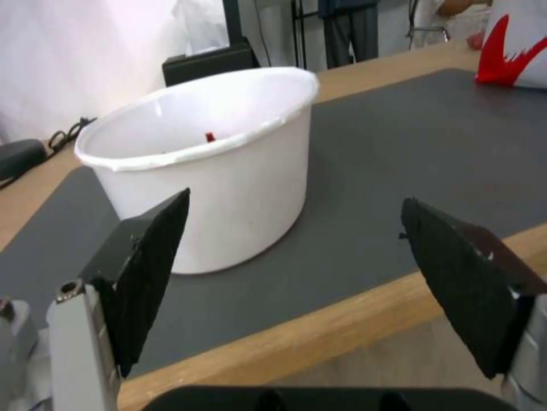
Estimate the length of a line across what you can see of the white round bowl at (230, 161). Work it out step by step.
Real span ~ 16.8 cm
Opposite edges: (118, 215), (309, 124)
Span in the image = sqrt((309 - 118)**2 + (215 - 124)**2) = 212 px
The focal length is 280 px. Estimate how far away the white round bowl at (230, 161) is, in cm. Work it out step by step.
Distance = focal length * real span / span in the image = 280 * 16.8 / 212 = 22.2 cm
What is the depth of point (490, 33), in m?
0.455
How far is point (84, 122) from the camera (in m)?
0.680
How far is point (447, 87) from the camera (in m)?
0.505
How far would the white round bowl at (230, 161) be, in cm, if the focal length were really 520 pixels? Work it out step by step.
Distance = focal length * real span / span in the image = 520 * 16.8 / 212 = 41.2 cm
